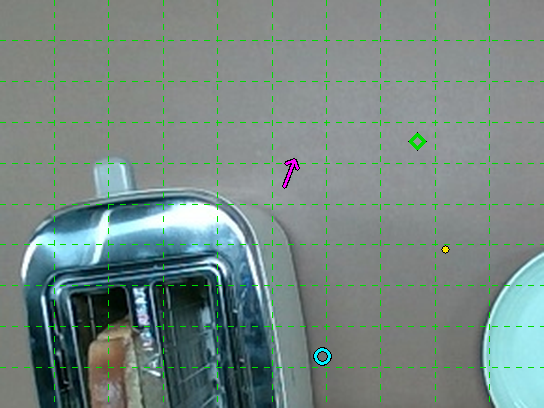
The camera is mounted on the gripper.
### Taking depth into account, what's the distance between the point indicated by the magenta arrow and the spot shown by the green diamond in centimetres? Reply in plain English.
I'd say 10.7 centimetres.

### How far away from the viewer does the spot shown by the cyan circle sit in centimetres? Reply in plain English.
Close to 62.6 centimetres.

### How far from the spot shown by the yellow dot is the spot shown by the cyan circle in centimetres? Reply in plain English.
~14.2 centimetres

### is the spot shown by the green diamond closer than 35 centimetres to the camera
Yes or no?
no

